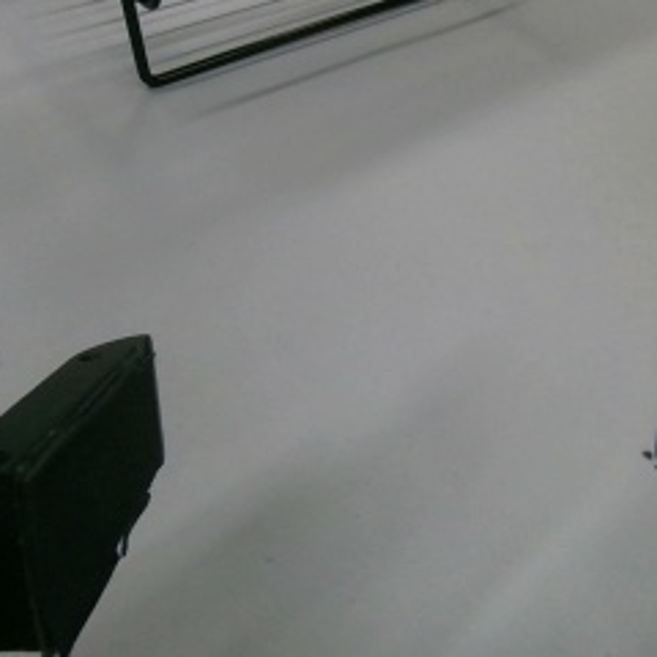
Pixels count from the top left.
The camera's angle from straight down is 36°.
